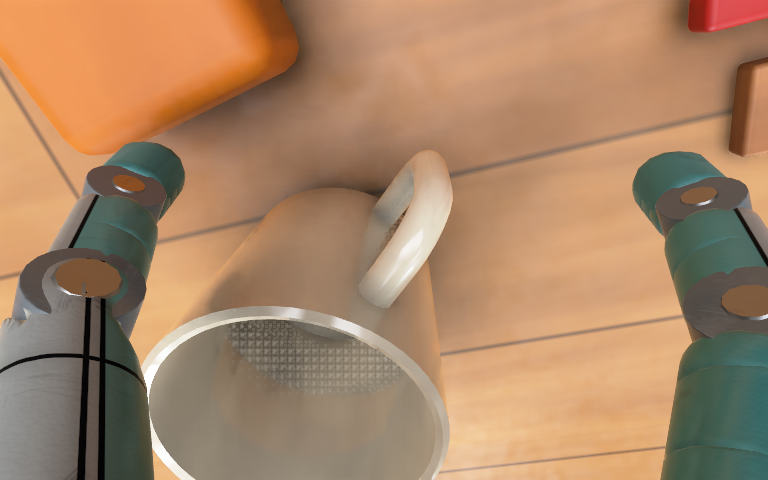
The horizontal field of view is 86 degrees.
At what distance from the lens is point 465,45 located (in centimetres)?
15.7

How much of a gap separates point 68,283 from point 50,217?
0.178m

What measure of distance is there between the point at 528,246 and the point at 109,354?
173 mm

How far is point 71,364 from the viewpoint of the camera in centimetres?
5.6

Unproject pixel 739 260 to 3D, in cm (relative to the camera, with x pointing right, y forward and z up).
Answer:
(6.0, 7.0, -0.3)

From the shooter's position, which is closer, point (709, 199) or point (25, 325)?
point (25, 325)

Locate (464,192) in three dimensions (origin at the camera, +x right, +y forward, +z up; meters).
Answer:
(0.036, 0.184, 0.021)

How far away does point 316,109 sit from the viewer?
0.171m

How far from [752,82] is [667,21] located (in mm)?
38

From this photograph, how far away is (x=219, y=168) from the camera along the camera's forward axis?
18.5 centimetres

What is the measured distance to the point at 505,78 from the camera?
162mm

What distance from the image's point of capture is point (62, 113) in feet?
0.417

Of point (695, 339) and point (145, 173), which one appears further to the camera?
point (145, 173)

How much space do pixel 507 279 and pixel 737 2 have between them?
5.11 inches

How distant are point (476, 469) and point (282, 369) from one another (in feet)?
0.531

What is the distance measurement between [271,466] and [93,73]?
0.471ft

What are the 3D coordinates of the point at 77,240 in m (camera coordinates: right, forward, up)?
(-0.056, 0.075, 0.000)

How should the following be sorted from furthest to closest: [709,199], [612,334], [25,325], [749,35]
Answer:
[612,334] > [749,35] > [709,199] > [25,325]

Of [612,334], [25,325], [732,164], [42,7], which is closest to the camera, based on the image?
[25,325]

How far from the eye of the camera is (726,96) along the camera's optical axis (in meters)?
0.161

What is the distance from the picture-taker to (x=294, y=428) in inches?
6.64

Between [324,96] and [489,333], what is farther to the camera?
[489,333]

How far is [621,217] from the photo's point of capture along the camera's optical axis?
185 millimetres
